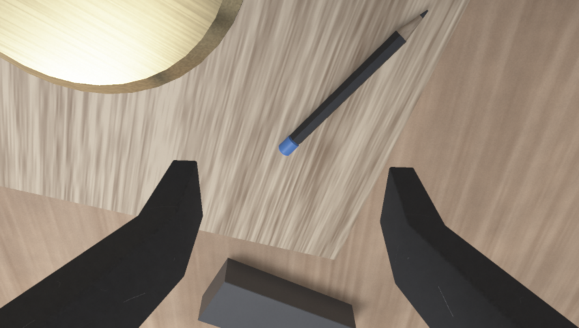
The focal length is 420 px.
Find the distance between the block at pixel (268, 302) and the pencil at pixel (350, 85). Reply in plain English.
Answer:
The straight-line distance between the block at pixel (268, 302) and the pencil at pixel (350, 85) is 15 centimeters.
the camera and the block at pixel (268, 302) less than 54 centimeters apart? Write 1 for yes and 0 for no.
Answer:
1
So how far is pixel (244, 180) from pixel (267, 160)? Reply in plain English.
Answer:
As the crow flies, pixel (244, 180) to pixel (267, 160) is 2 centimeters.
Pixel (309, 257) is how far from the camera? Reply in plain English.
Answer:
Relative to the camera, pixel (309, 257) sits at a depth of 29 centimeters.
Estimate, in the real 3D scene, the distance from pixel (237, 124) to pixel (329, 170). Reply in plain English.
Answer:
distance from pixel (237, 124) to pixel (329, 170) is roughly 6 centimeters
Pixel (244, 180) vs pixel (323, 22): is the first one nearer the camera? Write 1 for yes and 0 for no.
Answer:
0
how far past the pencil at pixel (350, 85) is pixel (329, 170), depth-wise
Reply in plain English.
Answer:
Taking the pencil at pixel (350, 85) as the reference, pixel (329, 170) is farther away by 4 centimeters.
